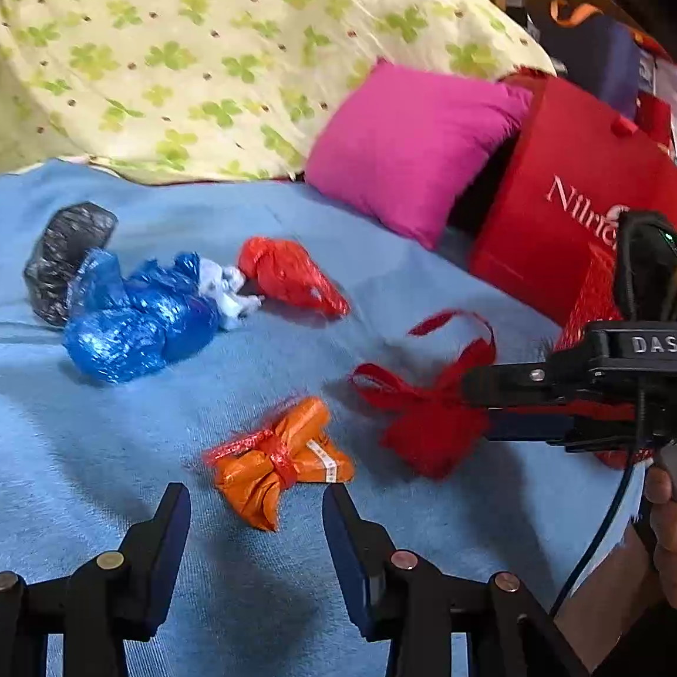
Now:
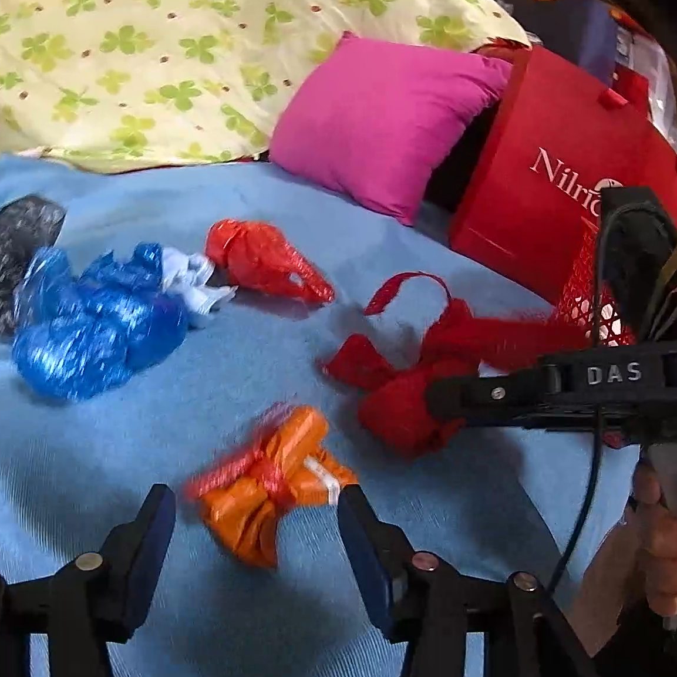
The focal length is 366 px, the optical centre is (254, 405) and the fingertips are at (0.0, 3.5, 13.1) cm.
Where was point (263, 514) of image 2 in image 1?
[268, 483]
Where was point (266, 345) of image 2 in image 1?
[286, 349]
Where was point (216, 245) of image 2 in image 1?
[247, 260]
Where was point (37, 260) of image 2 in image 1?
[89, 259]
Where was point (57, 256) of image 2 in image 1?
[109, 258]
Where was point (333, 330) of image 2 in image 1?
[347, 341]
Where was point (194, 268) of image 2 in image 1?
[226, 277]
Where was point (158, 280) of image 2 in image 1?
[195, 285]
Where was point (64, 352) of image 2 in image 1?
[111, 338]
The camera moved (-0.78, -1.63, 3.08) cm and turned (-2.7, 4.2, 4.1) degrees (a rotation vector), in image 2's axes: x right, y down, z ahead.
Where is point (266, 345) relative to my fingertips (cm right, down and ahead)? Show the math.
Match in image 1: (286, 349)
Lens distortion: small
Without the rotation = (286, 349) rotated by (2.7, -4.2, -4.1) degrees = (255, 330)
Parallax in y = 330 - 345 = -15 px
Pixels from centre = 330 - 405 = -75 px
Depth = (focal length * move down - pixels from centre * move ahead) / parallax = (366 * (-1.63) - (-75) * 3.08) / (-15) = (-596.58 - (-231)) / (-15) = -365.58 / (-15) = 24.4 cm
Right of the camera = (x - centre x) * depth / focal length = (266 - 254) * 24.4 / 366 = 0.8 cm
Down from the camera = (y - centre y) * depth / focal length = (345 - 405) * 24.4 / 366 = -4.0 cm
Offset = (right, down, depth) - fingertips = (0.8, -4.0, 24.4) - (0.0, 3.5, 13.1) = (0.8, -7.5, 11.3) cm
Would the fingertips close on that exact spot? no
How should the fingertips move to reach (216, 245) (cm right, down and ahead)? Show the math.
Match in image 1: (247, 260)
Lens distortion: small
Without the rotation = (247, 260) rotated by (2.7, -4.2, -4.1) degrees = (208, 241)
Parallax in x = 208 - 216 = -8 px, too small to triangulate
Depth by eye: about 25.9 cm
Right of the camera: about -2.9 cm
Down from the camera: about -12.2 cm
Offset = (right, down, depth) - fingertips = (-2.9, -12.2, 25.9) - (0.0, 3.5, 13.1) = (-2.9, -15.7, 12.8) cm
Would the fingertips close on that exact spot? no
